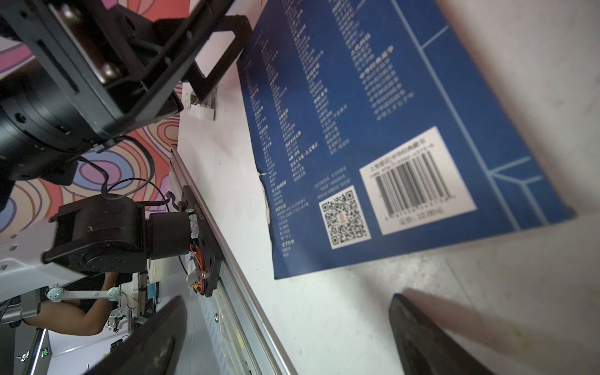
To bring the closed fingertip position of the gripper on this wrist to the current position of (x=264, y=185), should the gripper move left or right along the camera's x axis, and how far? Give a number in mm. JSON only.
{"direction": "left", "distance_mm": 23}

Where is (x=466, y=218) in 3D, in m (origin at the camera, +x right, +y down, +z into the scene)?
(0.064, 0.011, 0.076)

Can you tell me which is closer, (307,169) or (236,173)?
(307,169)

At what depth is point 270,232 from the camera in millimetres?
178

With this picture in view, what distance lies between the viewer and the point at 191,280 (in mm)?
312

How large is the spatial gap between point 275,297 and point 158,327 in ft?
0.38

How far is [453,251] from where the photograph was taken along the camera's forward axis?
80mm

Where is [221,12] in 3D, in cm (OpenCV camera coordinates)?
(-3.4, -8.1, 10.4)

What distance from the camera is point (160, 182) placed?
0.58 meters

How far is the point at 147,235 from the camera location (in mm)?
292

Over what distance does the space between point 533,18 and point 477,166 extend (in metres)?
0.04

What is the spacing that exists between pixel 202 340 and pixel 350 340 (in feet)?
0.97

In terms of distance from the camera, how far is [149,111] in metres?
0.11

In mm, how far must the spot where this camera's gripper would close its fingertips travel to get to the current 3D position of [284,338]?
92

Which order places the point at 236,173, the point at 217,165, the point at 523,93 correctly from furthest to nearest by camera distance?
the point at 217,165 → the point at 236,173 → the point at 523,93

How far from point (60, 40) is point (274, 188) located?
5.23 inches

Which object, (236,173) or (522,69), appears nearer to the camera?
(522,69)

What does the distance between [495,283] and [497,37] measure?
3.05 inches

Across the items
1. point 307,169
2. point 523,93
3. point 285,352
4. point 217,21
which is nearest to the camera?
point 523,93

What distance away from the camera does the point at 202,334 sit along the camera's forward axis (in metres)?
0.32

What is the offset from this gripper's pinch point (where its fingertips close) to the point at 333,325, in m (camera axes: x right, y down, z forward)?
(0.026, 0.027, 0.031)

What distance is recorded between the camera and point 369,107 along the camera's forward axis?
0.10 m

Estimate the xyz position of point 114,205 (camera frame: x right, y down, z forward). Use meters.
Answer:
(-0.221, 0.022, 0.264)

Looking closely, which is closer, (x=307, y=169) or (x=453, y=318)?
(x=453, y=318)

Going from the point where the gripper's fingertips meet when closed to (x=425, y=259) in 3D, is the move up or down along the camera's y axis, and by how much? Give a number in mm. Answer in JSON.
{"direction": "up", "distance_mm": 22}

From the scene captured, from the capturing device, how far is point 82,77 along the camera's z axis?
0.10m

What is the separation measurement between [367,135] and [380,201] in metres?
0.03
